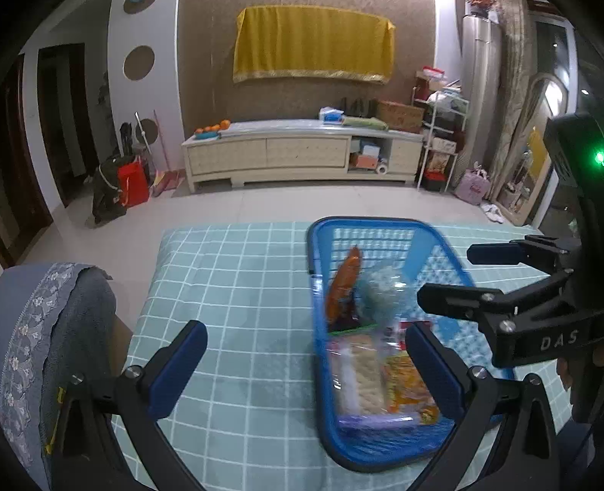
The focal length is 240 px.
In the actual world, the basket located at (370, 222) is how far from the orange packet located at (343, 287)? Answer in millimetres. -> That's roughly 87 millimeters.
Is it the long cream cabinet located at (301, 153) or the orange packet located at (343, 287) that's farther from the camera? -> The long cream cabinet, it's more distant.
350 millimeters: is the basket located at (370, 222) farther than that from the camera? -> no
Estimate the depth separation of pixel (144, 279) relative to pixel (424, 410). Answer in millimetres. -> About 724 millimeters further away.
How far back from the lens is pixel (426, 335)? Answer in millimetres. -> The depth is 87 millimeters.
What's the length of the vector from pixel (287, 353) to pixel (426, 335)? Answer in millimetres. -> Approximately 221 millimeters.
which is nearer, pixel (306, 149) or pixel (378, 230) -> Pixel (378, 230).
